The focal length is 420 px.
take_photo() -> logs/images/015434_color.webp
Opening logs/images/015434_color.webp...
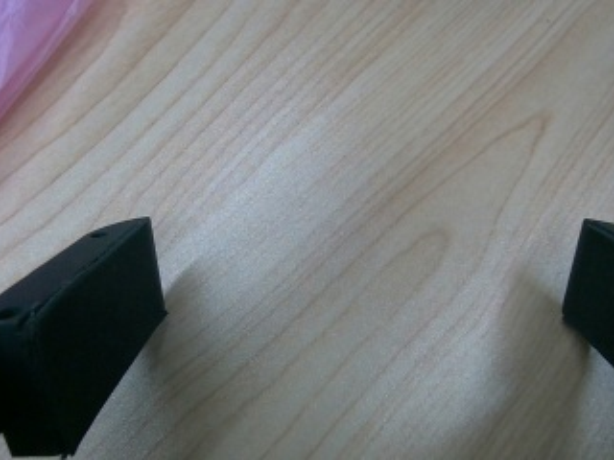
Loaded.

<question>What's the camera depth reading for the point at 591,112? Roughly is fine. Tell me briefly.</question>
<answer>The depth is 12 cm.</answer>
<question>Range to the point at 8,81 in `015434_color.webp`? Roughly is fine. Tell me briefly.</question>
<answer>13 cm, roughly.</answer>
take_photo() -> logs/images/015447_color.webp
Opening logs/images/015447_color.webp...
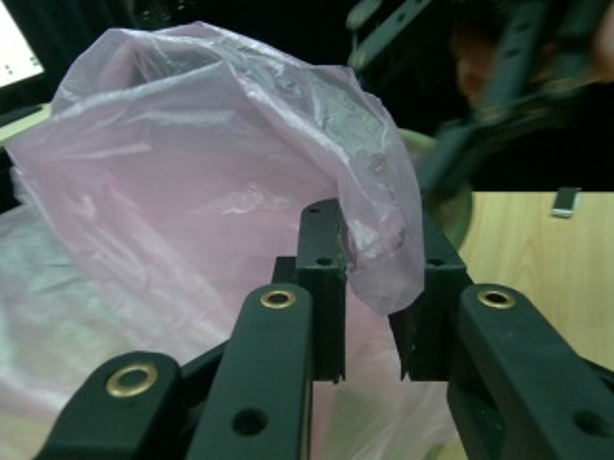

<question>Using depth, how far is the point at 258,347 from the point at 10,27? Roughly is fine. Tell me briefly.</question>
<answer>The distance is about 225 cm.</answer>
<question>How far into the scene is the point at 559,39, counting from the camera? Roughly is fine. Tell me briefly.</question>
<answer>About 14 cm.</answer>
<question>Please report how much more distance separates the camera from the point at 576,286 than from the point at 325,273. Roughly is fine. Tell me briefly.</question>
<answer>I'd say 29 cm.</answer>
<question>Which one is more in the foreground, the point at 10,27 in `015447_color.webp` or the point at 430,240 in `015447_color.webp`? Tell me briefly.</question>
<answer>The point at 430,240 in `015447_color.webp` is nearer the lens.</answer>
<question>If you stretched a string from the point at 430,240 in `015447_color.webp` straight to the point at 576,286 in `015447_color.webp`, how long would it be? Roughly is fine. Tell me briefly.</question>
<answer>36 cm or so.</answer>
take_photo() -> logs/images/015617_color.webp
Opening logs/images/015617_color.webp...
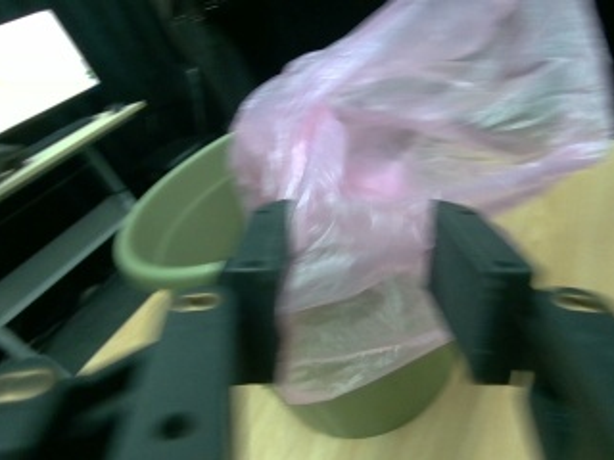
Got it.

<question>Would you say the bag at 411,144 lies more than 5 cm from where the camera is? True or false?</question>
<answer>true</answer>
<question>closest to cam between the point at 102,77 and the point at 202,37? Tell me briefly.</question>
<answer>That would be the point at 202,37.</answer>
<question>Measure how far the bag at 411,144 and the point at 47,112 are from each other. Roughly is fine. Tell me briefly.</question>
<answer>Somewhere around 215 cm.</answer>
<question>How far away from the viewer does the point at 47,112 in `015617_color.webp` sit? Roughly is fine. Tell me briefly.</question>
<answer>The camera is 186 cm from the point at 47,112 in `015617_color.webp`.</answer>
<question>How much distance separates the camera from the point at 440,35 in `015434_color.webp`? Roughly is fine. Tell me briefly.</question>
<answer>The depth is 13 cm.</answer>
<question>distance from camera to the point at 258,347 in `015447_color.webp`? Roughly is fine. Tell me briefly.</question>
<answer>Somewhere near 6 cm.</answer>
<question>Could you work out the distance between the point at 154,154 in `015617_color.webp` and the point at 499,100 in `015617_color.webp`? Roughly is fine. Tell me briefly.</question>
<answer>Just about 230 cm.</answer>
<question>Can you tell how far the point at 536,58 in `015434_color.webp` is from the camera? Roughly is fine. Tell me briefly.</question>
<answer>Depth: 13 cm.</answer>
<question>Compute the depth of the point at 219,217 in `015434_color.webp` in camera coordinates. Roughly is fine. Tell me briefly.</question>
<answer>Maybe 11 cm.</answer>
